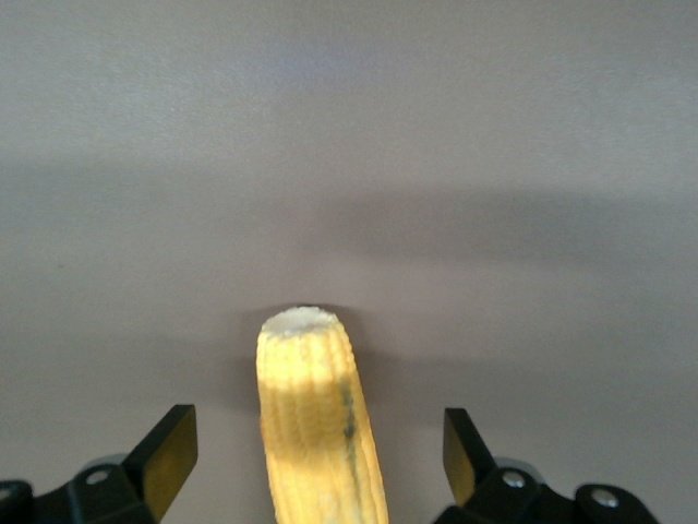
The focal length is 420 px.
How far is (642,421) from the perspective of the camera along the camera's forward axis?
195 millimetres

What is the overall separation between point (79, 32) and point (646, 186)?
9.06 inches

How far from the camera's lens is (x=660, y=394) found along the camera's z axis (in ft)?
0.628

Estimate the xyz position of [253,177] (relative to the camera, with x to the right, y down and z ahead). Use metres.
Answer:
(-0.040, -0.035, 0.171)

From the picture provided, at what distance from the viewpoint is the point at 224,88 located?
0.163 m

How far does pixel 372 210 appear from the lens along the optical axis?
17.3 cm

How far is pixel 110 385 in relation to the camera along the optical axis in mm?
196

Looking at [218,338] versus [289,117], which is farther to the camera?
[218,338]

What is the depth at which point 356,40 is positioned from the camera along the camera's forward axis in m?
0.158

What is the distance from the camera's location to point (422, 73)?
0.160 meters

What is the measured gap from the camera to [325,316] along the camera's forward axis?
168 millimetres

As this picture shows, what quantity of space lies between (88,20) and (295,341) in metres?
0.144

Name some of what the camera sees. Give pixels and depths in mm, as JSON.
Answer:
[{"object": "corn", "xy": [314, 427], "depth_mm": 155}]

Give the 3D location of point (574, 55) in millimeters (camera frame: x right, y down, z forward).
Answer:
(84, -79, 158)

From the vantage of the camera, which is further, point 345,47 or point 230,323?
point 230,323

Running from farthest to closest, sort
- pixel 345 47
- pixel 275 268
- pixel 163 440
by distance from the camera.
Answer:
1. pixel 275 268
2. pixel 345 47
3. pixel 163 440

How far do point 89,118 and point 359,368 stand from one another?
152 millimetres

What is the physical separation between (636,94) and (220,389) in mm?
213
